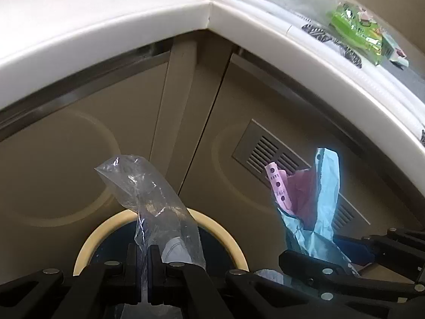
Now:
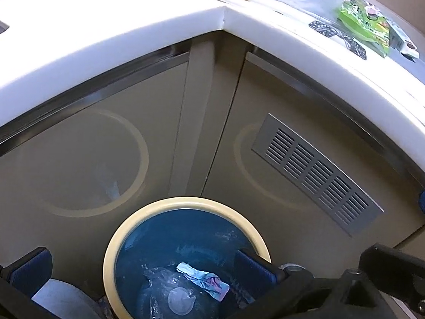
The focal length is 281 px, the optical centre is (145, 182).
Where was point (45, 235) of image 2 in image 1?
[11, 248]
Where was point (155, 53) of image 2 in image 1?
[134, 51]
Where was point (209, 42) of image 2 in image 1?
[191, 42]
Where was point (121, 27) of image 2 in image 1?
[96, 21]
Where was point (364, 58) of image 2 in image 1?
[359, 66]
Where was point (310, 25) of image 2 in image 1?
[303, 28]
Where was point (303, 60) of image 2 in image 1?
[294, 65]
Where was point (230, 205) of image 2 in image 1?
[206, 212]
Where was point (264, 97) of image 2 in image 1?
[248, 102]
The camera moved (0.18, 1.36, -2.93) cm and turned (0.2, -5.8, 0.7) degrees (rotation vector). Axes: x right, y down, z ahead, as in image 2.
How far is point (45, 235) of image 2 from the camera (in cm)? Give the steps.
Match in image 1: (11, 248)
Lens distortion: too large to triangulate
Depth ≈ 37.0 cm
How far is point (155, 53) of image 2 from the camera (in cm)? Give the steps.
Match in image 1: (134, 51)
Lens distortion: too large to triangulate
Depth ≈ 30.2 cm
